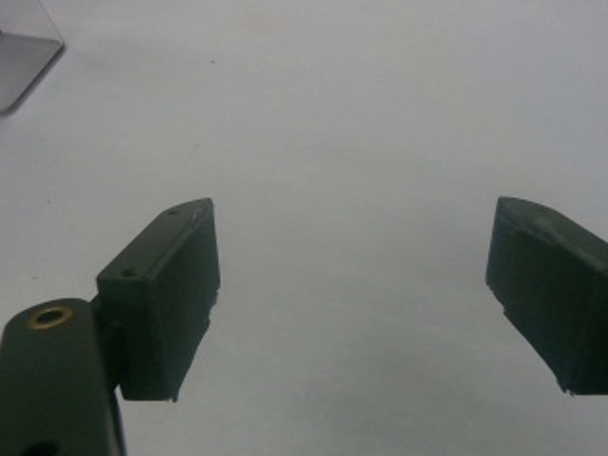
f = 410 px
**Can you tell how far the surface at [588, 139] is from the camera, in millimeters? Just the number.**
180

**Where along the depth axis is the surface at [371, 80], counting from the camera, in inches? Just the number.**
8.2

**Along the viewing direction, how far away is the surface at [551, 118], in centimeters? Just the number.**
18.8

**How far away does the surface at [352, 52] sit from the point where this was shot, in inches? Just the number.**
8.6

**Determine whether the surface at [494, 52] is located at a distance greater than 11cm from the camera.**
yes

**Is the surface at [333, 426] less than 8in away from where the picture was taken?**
yes

